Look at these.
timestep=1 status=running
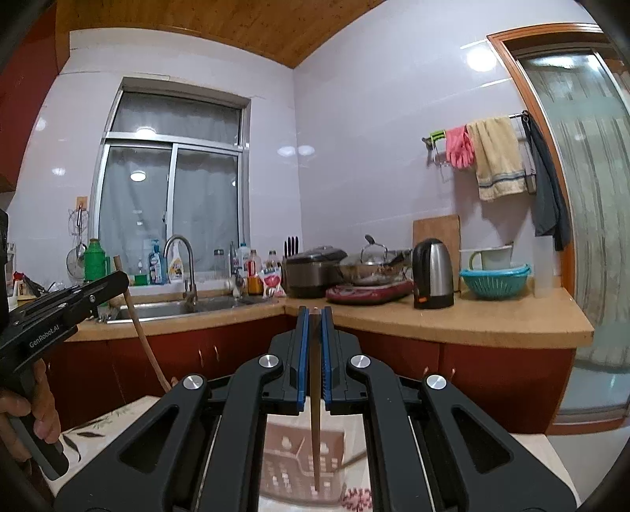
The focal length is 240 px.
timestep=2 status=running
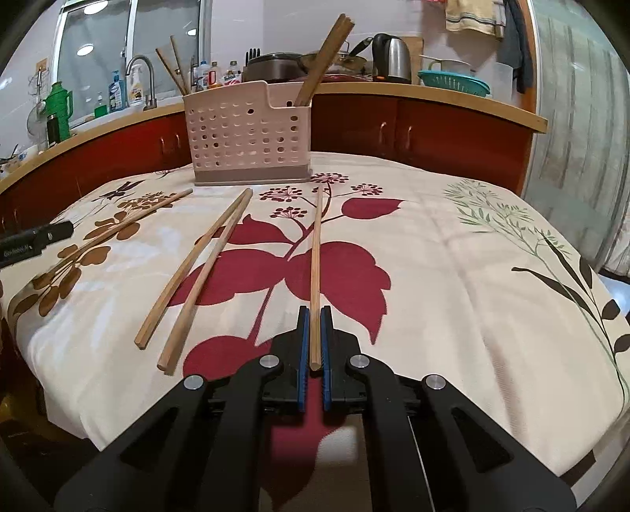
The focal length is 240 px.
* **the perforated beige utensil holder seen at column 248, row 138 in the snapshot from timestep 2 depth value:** 0.3 m
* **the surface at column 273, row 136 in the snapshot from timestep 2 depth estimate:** 0.3 m
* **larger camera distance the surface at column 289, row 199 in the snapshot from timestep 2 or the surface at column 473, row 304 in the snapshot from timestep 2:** the surface at column 289, row 199 in the snapshot from timestep 2
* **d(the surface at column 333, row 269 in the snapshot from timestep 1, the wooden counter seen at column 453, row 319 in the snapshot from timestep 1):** 0.7 m
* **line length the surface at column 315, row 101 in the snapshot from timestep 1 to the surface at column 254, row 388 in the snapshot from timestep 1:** 2.1 m
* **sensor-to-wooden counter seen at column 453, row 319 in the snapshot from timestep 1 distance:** 0.6 m
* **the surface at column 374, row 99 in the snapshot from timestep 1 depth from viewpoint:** 1.3 m
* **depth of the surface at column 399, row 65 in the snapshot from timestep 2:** 0.6 m
